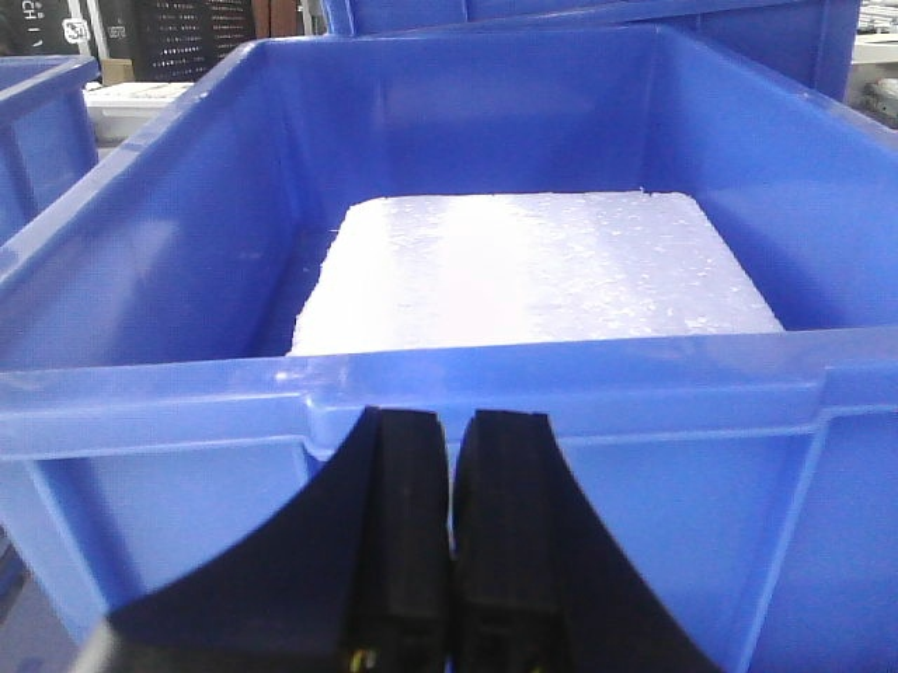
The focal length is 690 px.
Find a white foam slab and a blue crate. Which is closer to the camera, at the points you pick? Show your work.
White foam slab: at (533, 265), depth ≈ 40.0 cm
Blue crate: at (588, 407), depth ≈ 15.1 cm
Compare the depths: 15.1 < 40.0
Answer: blue crate
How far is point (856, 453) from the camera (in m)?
0.182
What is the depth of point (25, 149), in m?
0.470
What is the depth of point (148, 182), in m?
0.309
